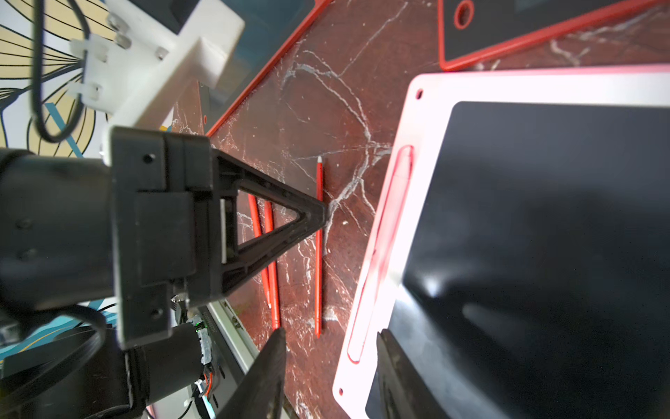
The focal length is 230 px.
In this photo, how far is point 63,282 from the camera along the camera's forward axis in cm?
8.0

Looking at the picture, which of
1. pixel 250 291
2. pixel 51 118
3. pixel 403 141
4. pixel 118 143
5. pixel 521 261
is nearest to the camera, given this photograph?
pixel 118 143

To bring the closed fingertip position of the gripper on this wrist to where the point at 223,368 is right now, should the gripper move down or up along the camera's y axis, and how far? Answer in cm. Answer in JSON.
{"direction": "down", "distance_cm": 11.0}

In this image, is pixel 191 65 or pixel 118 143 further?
pixel 191 65

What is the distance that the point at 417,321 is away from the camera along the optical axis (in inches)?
4.65

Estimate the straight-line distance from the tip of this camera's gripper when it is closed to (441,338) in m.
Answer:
0.055

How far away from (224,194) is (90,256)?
49 mm

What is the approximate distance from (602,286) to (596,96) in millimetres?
58

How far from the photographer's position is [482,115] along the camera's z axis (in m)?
0.099

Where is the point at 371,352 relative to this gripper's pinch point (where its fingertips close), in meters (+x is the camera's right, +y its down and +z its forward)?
(0.024, 0.028, 0.041)

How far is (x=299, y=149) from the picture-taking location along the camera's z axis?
18.3cm

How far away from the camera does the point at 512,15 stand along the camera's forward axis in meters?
0.093

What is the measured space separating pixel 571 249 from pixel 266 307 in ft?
0.680

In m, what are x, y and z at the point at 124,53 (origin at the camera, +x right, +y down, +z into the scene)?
(-0.089, -0.062, 0.102)

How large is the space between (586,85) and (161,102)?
0.525 ft

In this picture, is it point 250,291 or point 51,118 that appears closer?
point 250,291

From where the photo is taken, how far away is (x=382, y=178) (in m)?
0.136

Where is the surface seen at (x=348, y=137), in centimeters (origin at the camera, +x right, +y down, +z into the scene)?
(1.2, -4.1, 15.1)

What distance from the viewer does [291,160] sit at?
190mm

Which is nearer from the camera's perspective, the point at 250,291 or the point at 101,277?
the point at 101,277

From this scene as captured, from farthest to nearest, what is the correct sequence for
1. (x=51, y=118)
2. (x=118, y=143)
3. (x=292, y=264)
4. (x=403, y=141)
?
(x=51, y=118) > (x=292, y=264) > (x=403, y=141) > (x=118, y=143)

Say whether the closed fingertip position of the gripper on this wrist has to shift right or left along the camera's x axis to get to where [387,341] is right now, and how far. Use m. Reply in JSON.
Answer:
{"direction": "right", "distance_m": 0.020}

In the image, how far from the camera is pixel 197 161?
84 millimetres

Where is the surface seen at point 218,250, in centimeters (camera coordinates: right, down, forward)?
(-4.8, 1.8, 10.3)

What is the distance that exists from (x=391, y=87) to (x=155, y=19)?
0.114m

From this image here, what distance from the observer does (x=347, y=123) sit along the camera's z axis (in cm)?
15.2

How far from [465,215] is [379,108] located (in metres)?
0.072
